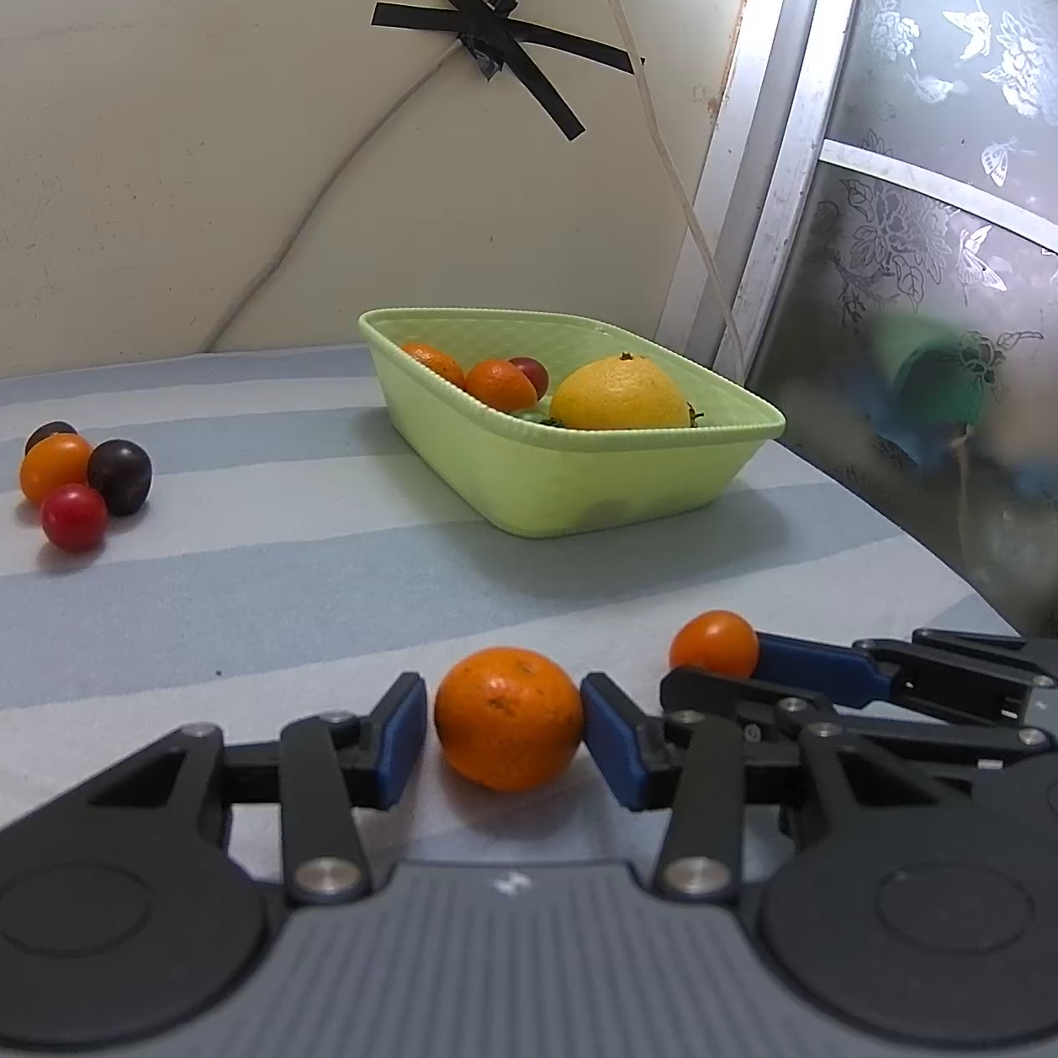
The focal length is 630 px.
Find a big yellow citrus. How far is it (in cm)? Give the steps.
Location: (619, 394)
Endpoints: (554, 393), (681, 390)
Size in pixels = √((681 − 554)² + (393 − 390)²) = 127 px
True size ≈ 5.7 cm
Depth = focal length × true size / size in pixels = 630 × 5.7 / 127 = 28.3 cm
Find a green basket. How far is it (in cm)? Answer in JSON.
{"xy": [581, 449], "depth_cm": 20.7}
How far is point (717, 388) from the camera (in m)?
0.320
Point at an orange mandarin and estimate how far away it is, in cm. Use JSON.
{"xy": [507, 718], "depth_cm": 13.2}
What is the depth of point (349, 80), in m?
0.327
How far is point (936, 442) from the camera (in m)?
0.427
